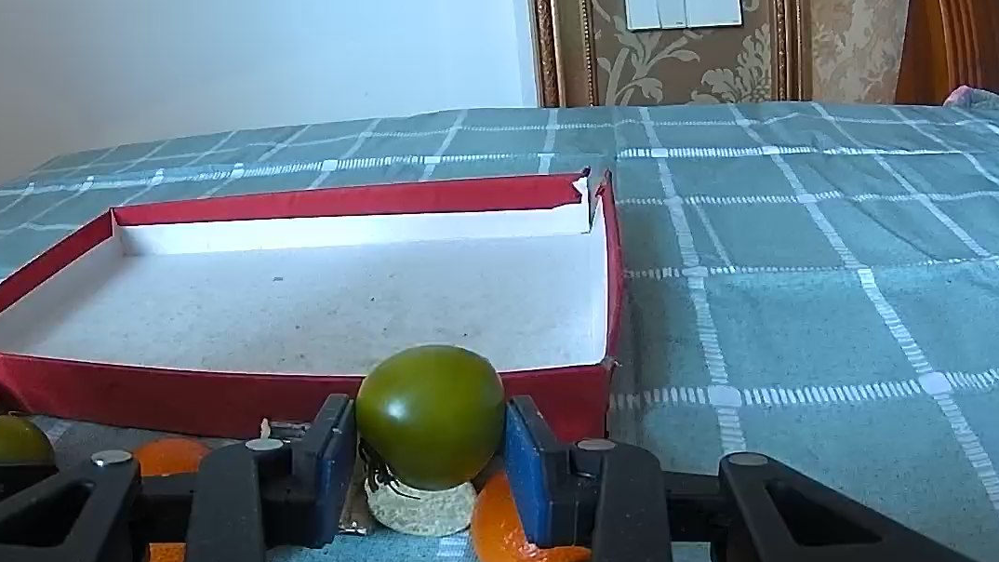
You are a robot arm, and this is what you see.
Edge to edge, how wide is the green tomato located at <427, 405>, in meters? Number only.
0.029

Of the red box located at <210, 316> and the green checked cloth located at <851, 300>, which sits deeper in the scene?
red box

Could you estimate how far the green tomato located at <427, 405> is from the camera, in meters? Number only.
0.134

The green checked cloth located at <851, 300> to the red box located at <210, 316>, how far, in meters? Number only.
0.313

